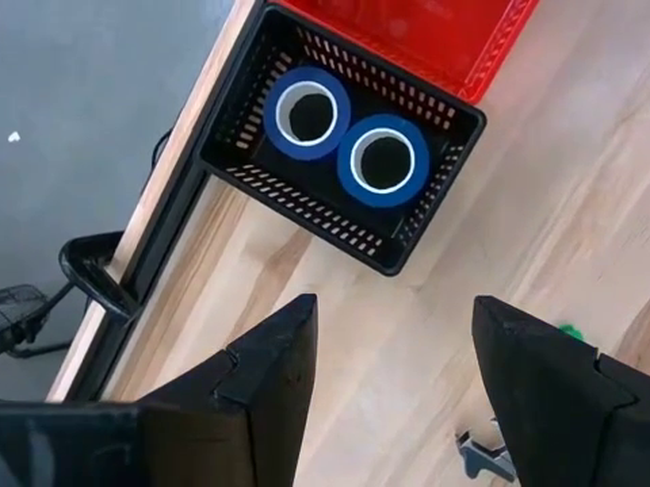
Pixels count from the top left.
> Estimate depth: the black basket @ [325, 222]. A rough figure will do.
About 293mm.
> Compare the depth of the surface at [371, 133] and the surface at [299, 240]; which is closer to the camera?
The surface at [371, 133].
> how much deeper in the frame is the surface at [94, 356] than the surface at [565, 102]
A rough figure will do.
About 95mm.
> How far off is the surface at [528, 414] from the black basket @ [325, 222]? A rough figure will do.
About 225mm.
